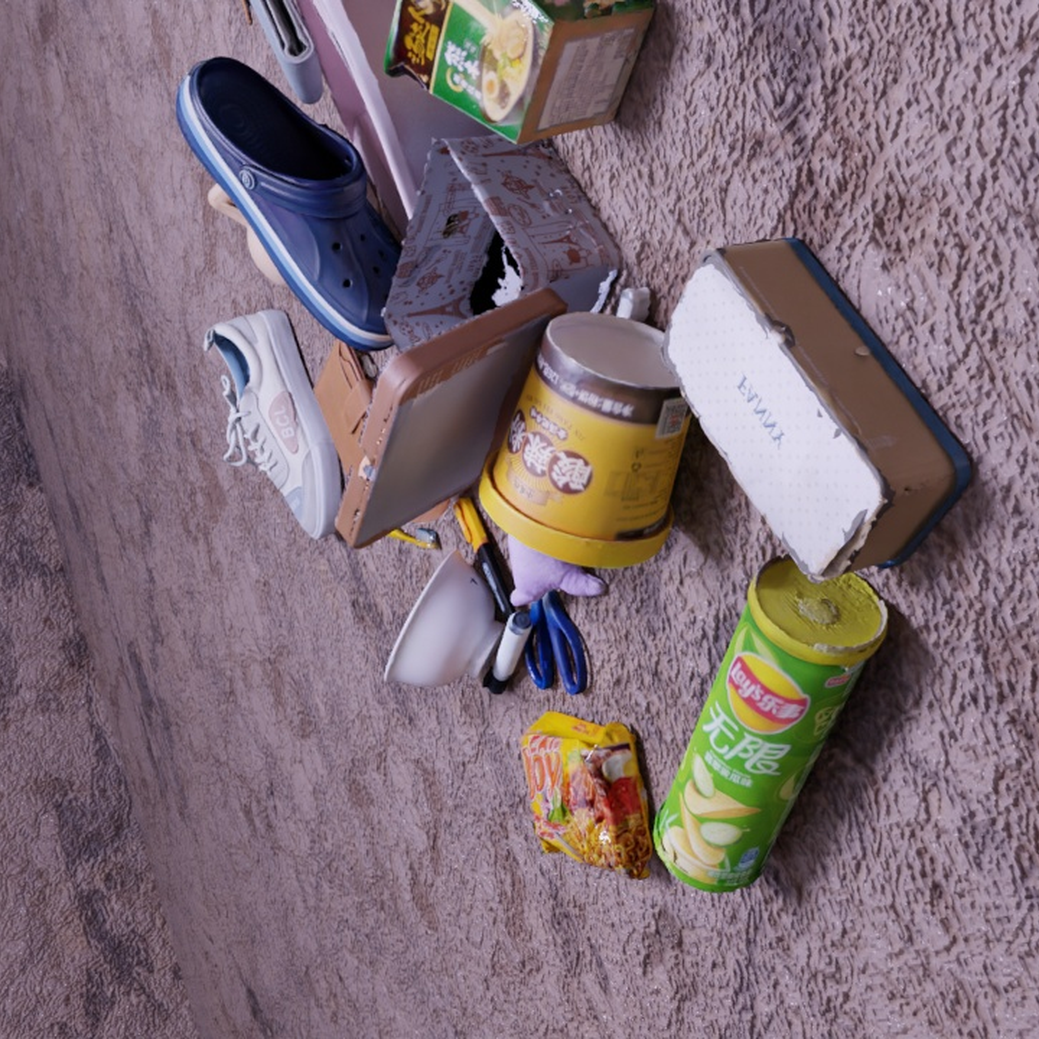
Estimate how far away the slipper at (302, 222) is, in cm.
101.0
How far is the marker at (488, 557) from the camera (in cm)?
103.3
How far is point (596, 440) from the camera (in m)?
0.721
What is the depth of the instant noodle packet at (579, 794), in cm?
95.8
